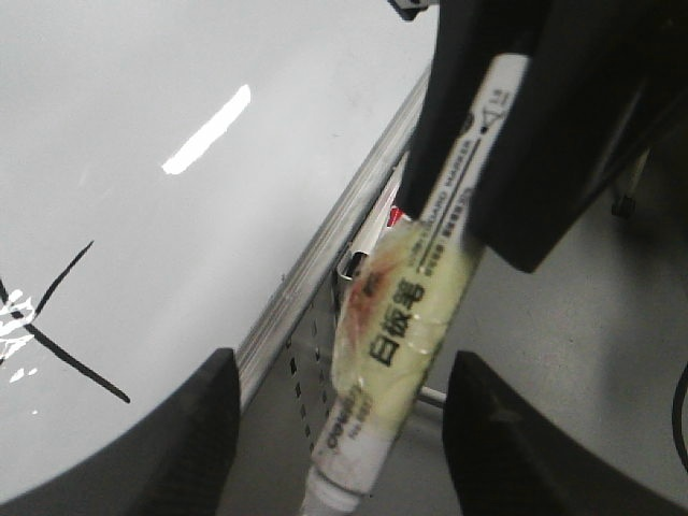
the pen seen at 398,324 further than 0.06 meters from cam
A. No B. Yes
B. Yes
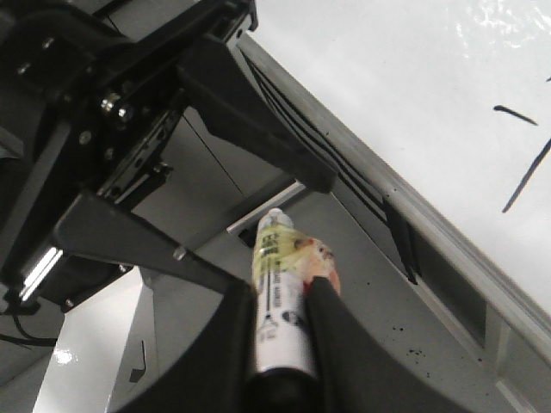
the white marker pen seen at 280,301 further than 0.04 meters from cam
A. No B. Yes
B. Yes
